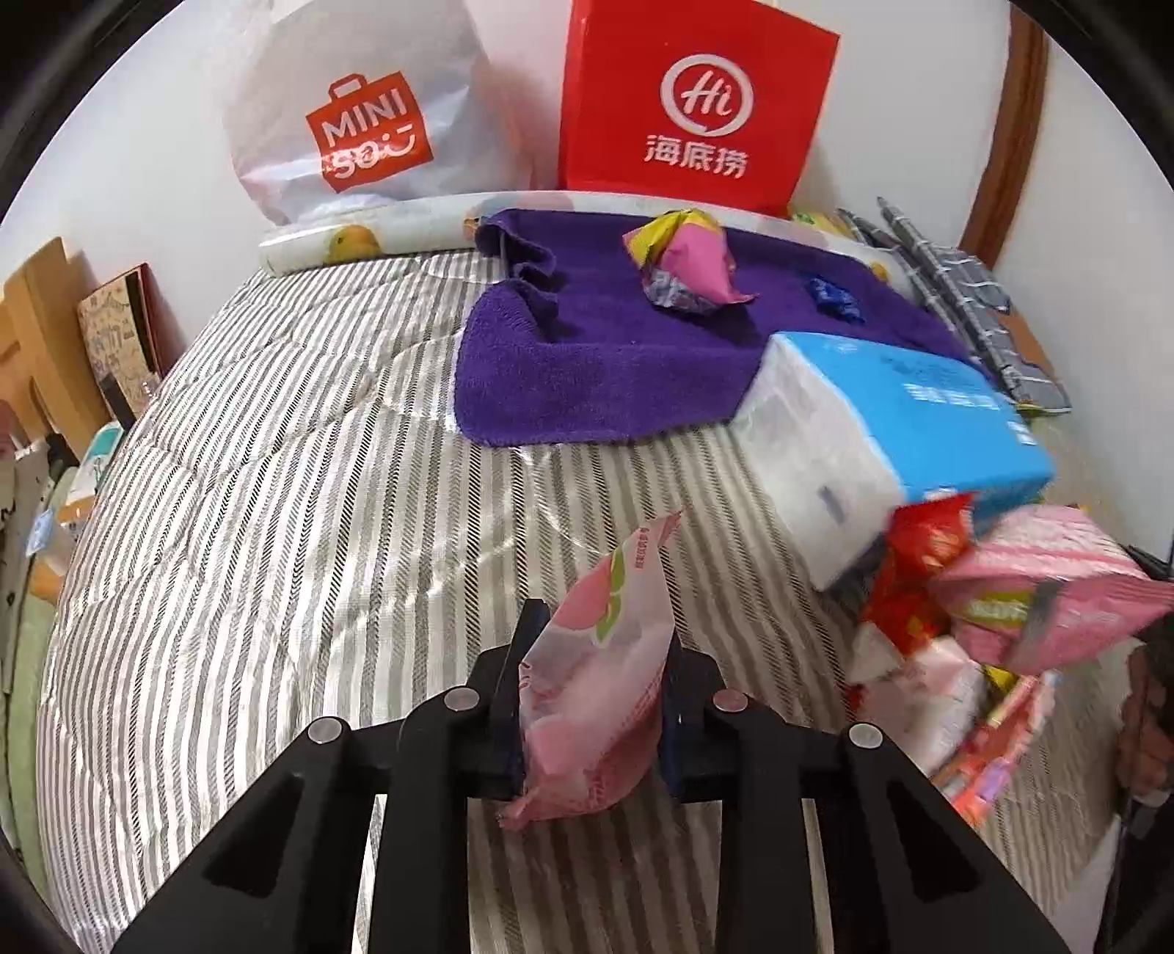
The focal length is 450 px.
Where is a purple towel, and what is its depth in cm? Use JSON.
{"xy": [569, 352], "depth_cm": 15.8}
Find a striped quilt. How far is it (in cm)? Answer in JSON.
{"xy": [299, 544], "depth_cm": 13.5}
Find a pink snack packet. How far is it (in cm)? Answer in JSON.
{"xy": [588, 677], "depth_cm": 8.7}
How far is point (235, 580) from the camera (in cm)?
12.2
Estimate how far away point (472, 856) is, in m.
0.085
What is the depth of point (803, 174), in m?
0.428
